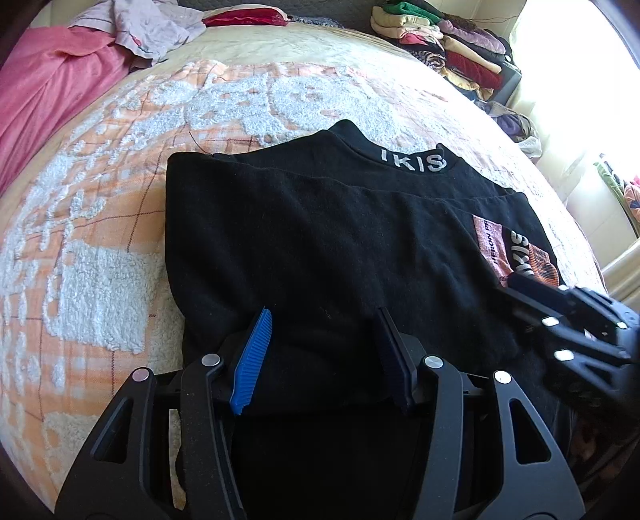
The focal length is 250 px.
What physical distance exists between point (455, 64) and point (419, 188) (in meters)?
1.64

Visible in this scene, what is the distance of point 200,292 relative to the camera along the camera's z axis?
110 mm

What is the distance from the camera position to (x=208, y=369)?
0.223 feet

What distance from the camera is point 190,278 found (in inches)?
4.45

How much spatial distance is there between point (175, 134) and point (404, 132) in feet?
0.92

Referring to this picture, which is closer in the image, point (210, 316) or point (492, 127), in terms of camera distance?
point (210, 316)

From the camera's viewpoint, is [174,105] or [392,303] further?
[174,105]

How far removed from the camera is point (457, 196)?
213 millimetres

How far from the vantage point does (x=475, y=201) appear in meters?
0.21

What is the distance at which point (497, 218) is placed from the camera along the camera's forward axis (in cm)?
21.1

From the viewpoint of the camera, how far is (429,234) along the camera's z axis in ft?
0.53

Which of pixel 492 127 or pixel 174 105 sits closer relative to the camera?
pixel 174 105

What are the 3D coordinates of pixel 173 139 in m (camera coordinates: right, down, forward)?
(-0.145, -0.115, 0.194)

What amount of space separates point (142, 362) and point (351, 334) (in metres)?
0.11

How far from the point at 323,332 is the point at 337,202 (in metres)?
0.08

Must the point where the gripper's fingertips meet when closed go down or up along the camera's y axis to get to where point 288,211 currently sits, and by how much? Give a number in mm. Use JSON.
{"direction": "up", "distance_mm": 59}

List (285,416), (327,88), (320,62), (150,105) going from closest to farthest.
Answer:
1. (285,416)
2. (150,105)
3. (327,88)
4. (320,62)

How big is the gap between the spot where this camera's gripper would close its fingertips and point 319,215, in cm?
5.8

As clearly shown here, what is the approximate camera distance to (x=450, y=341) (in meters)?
0.12

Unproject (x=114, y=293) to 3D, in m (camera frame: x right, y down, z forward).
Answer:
(-0.126, 0.023, 0.112)

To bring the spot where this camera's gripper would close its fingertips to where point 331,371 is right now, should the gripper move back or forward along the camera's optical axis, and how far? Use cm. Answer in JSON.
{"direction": "back", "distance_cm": 2.9}

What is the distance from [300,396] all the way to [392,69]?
79.7 cm

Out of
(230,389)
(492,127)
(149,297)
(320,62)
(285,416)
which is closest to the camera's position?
(230,389)

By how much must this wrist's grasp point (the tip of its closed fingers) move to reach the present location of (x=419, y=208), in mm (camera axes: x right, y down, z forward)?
(75, -70, 42)

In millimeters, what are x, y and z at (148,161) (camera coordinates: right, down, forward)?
(-151, -83, 169)

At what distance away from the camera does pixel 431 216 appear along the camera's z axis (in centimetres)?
17.3

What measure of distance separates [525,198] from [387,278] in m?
0.29
